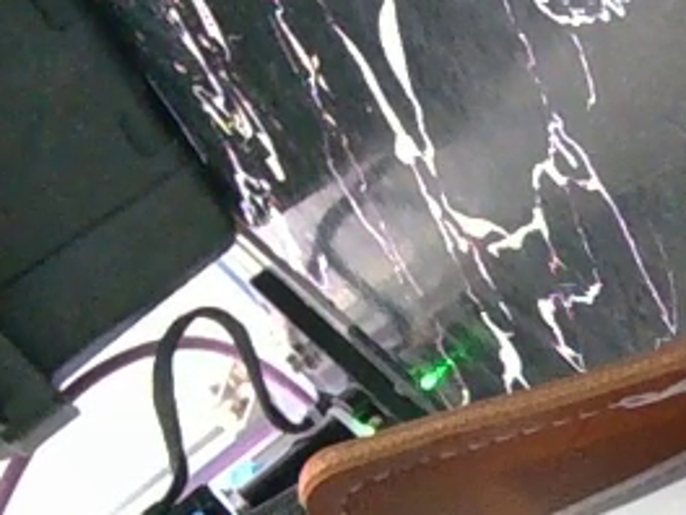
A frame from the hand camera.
Distance of the surface at (471, 217) from the lens?
A. 42 cm B. 23 cm
=> B
Distance of the surface at (198, 482) from the lens?
A. 5 cm B. 43 cm C. 22 cm D. 11 cm
=> B
Distance of the surface at (422, 3) from the lens?
A. 18 cm B. 9 cm C. 27 cm D. 13 cm
=> A
Distance of the surface at (466, 232) from the lens?
A. 165 cm B. 45 cm C. 87 cm D. 24 cm
=> D
Distance of the surface at (406, 266) from the lens?
A. 29 cm B. 49 cm C. 18 cm D. 81 cm
=> A
Distance of the surface at (546, 482) from the lens?
A. 12 cm B. 19 cm
=> A
Let me check the distance from the surface at (471, 217) to the surface at (406, 266).
A. 3 cm B. 14 cm C. 2 cm D. 7 cm
=> D
What is the depth value of the surface at (250, 342)?
A. 28 cm B. 48 cm C. 17 cm D. 10 cm
=> B
